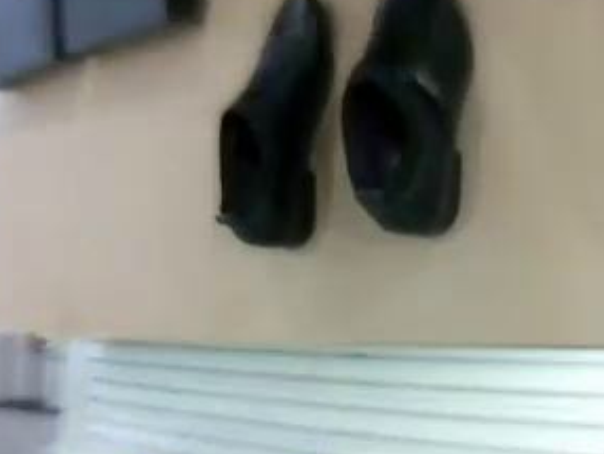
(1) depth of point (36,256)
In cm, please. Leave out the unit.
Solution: 108.0
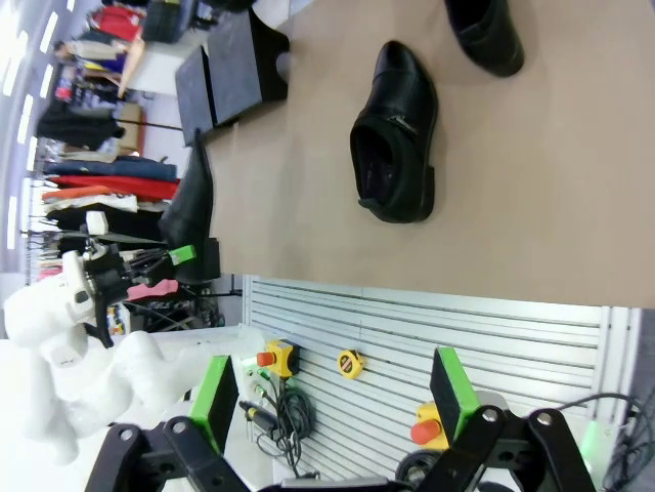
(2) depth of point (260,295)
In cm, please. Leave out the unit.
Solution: 108.0
